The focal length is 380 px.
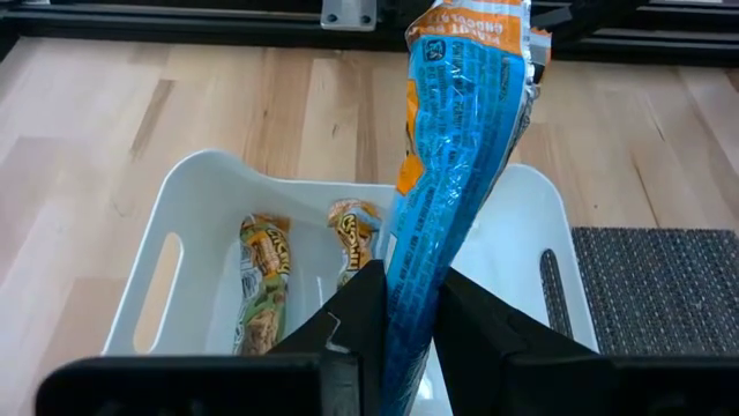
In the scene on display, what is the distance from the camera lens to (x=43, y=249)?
0.804 ft

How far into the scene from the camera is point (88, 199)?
26.5cm

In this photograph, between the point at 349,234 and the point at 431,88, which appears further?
the point at 349,234

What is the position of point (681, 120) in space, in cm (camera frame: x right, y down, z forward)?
(27.4, -8.1, 32.8)

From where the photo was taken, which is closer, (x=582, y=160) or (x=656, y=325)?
(x=656, y=325)

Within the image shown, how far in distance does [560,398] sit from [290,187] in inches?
7.58

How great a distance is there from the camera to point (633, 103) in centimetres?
33.6

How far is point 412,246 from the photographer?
0.282 ft

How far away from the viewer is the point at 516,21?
0.08m

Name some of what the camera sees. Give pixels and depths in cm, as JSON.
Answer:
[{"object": "blue-and-orange granola bar", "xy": [456, 173], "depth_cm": 8.1}]

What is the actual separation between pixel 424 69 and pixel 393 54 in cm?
29.6

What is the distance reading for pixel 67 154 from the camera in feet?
0.93

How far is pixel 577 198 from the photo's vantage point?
0.932 feet

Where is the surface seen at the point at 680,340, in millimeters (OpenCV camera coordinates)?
(195, 82, 235)

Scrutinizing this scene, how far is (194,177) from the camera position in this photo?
7.57 inches

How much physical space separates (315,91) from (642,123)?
28.8cm

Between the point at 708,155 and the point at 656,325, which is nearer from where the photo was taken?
the point at 656,325

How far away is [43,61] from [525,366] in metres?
0.45
